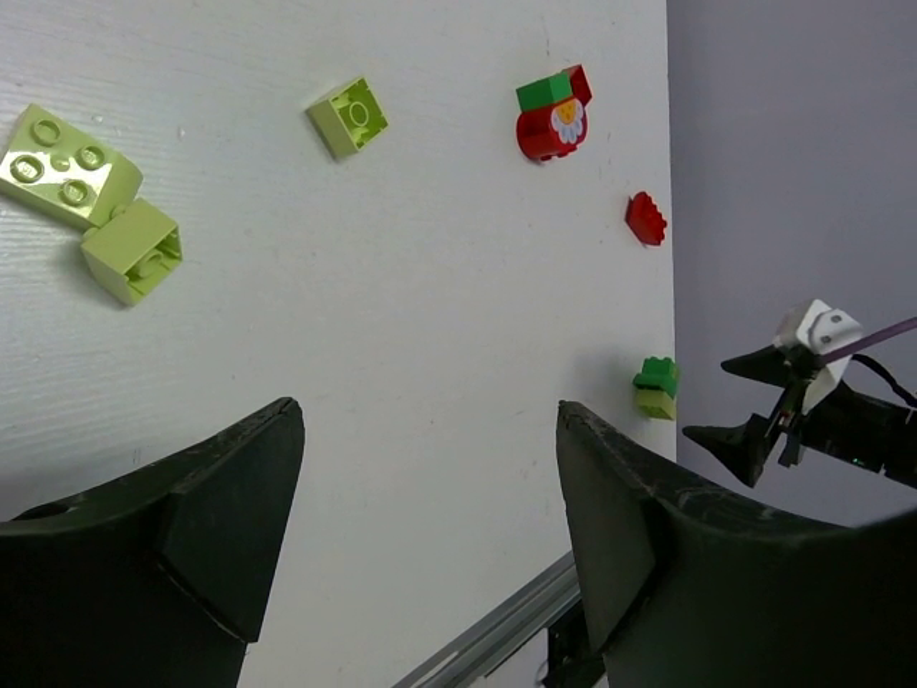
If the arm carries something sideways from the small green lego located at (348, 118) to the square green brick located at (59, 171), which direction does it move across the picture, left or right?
Left
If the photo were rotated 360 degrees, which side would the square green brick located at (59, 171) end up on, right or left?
Left
